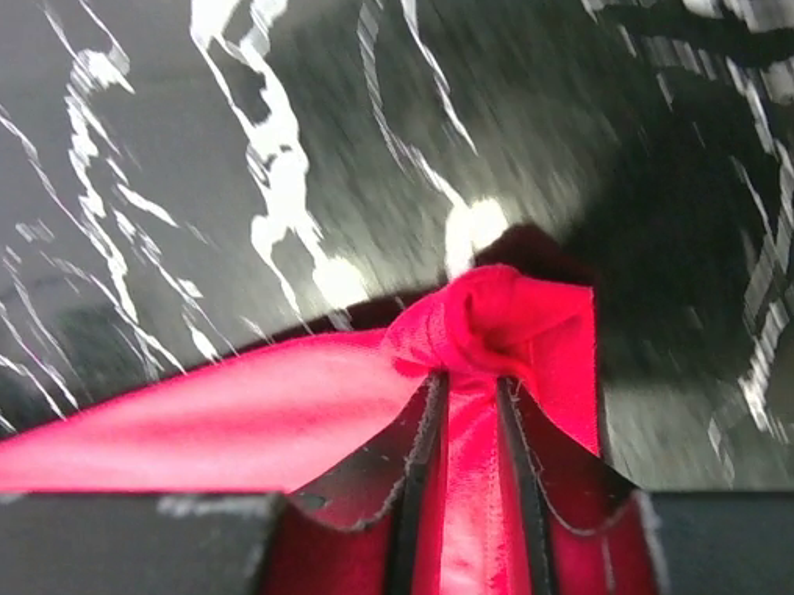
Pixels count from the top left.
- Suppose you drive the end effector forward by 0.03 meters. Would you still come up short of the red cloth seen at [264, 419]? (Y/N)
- N.
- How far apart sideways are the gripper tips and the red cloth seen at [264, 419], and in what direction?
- Left by 6.2 centimeters.
